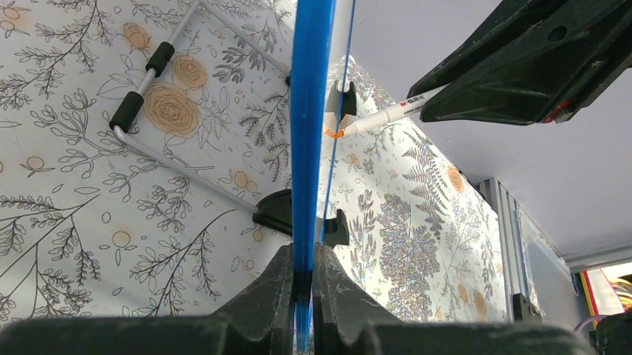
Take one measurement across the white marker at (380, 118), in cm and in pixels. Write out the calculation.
True span ≈ 6.3 cm
Edges: (337, 137), (433, 96)
Span in pixels = √((433 − 337)² + (137 − 96)²) = 104 px
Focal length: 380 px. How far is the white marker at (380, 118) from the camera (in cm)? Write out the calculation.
Distance from the camera = focal length × true span / span in pixels = 380 × 6.3 / 104 = 23.0 cm
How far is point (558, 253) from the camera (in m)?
0.754
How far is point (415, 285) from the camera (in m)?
0.373
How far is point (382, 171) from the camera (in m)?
0.405
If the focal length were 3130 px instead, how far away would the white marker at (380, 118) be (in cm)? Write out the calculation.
Distance from the camera = focal length × true span / span in pixels = 3130 × 6.3 / 104 = 189.6 cm
